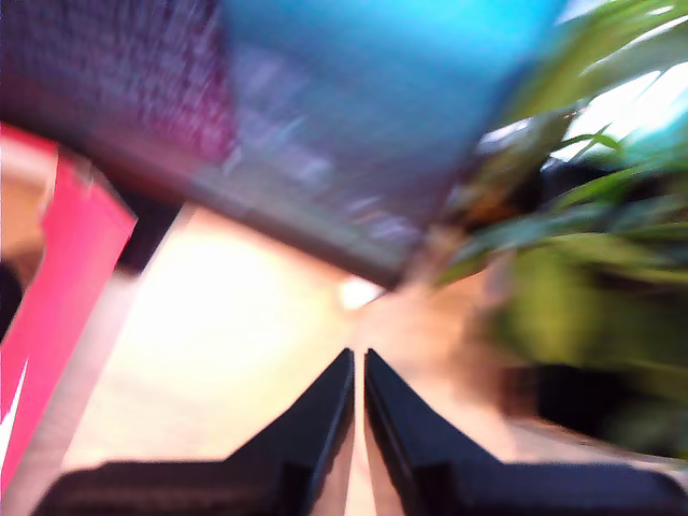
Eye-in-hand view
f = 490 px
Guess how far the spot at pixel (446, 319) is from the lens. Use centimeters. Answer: about 41.0 cm
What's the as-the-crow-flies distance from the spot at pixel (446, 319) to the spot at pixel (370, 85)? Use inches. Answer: about 10.9 in
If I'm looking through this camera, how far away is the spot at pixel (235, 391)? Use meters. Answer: about 0.372 m
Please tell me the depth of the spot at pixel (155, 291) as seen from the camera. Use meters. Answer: about 0.391 m
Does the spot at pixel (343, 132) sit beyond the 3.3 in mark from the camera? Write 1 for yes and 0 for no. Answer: 1
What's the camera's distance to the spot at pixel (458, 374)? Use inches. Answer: about 15.5 in
